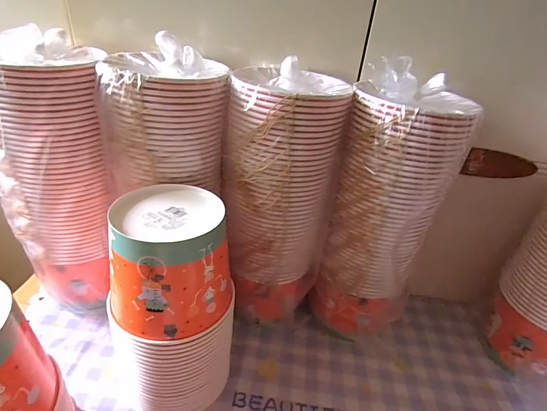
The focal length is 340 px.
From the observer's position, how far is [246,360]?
0.58 m

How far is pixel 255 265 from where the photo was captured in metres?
0.54

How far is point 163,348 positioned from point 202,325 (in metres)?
0.05

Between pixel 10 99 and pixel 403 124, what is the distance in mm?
477

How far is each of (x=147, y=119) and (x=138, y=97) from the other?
28 millimetres

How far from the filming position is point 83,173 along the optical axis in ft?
1.58

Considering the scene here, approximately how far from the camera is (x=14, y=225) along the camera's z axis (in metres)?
0.51

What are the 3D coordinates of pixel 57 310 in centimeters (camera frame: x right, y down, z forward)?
(-40.6, 19.7, 63.5)

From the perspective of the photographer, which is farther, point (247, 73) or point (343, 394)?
point (343, 394)

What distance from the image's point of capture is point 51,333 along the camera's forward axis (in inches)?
23.14

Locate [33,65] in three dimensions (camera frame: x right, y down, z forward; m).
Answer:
(-0.287, -0.167, 0.405)

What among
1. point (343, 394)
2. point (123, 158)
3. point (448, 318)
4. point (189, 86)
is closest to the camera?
point (189, 86)

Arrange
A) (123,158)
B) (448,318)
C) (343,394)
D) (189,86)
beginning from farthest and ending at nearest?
1. (448,318)
2. (343,394)
3. (123,158)
4. (189,86)

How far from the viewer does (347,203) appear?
0.50 m

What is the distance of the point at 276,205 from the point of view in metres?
0.47

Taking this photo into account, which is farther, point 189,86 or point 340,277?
point 340,277

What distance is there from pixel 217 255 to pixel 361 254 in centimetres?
23.2

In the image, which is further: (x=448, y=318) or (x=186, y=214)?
(x=448, y=318)

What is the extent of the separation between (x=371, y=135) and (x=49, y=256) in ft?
1.72

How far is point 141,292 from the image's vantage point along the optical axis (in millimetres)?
371

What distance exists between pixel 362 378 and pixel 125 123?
53.8 centimetres

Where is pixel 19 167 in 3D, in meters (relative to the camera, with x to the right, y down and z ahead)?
(-0.348, -0.052, 0.464)

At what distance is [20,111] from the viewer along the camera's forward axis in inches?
16.53
